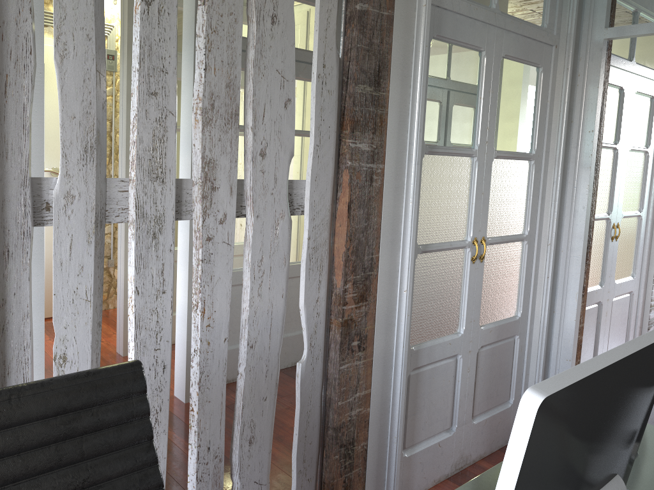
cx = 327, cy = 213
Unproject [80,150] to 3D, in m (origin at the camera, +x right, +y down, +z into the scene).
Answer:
(-0.61, -0.16, 1.39)

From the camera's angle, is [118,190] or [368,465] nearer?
[118,190]

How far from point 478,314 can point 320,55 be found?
149 centimetres

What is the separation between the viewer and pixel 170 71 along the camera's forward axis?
59.9 inches

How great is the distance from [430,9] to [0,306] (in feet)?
5.55

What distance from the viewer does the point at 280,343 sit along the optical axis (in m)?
1.88

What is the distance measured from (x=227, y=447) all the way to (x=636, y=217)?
3.06 metres

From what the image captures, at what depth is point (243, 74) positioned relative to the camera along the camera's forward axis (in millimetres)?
4409

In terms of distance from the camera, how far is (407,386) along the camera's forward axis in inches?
94.3

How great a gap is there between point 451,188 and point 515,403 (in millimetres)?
1340

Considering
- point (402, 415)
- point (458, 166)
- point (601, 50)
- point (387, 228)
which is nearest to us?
point (387, 228)

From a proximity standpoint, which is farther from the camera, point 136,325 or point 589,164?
point 589,164

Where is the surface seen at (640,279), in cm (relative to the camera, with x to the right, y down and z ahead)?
(223, 47, 402)

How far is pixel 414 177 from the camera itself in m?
2.14

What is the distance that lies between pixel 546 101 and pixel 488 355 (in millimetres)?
1309

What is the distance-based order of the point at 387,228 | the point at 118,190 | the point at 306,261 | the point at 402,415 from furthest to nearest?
1. the point at 402,415
2. the point at 387,228
3. the point at 306,261
4. the point at 118,190

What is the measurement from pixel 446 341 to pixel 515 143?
1.01m

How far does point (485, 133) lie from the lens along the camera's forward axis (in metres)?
2.54

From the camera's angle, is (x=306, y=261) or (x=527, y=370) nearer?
(x=306, y=261)

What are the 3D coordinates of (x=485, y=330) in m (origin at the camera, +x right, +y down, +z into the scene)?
(0.77, 0.56, 2.73)

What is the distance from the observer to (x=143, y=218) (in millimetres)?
1518

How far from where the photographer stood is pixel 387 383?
2.21 m

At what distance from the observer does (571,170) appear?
297 centimetres
